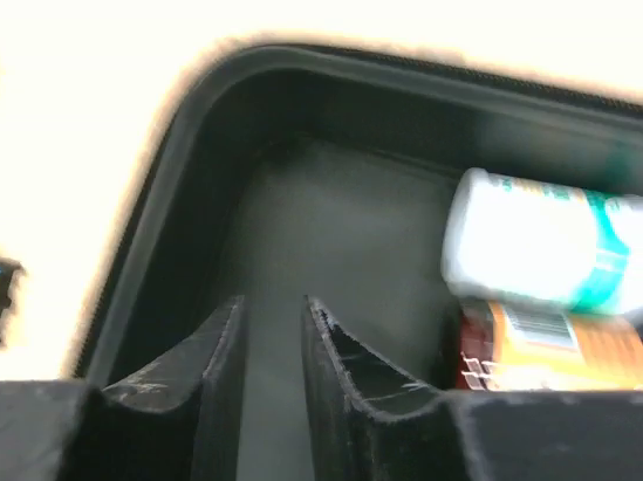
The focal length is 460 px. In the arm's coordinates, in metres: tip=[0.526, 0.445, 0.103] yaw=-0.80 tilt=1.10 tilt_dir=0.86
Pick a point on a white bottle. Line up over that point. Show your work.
White bottle: pixel (542, 244)
Going straight down, the gripper lands at: (302, 320)
Gap right in the picture: about 0.090 m
Gap up in the picture: about 0.021 m
Picture right, in the arm's axes = (cos(yaw), sin(yaw)) = (cos(-0.80), sin(-0.80)) = (0.697, -0.717)
Picture up, in the arm's axes = (-sin(yaw), cos(yaw)) = (0.717, 0.697)
Move = gap right * picture right + gap up * picture up = 0.090 * (0.697, -0.717) + 0.021 * (0.717, 0.697) = (0.078, -0.050) m
New position = tip + move = (0.526, 0.445) + (0.078, -0.050) = (0.604, 0.395) m
Distance to move = sqrt(0.078^2 + (-0.050)^2) = 0.093 m
Lined up before the move (within 0.02 m)? 0.093 >= 0.02, so no
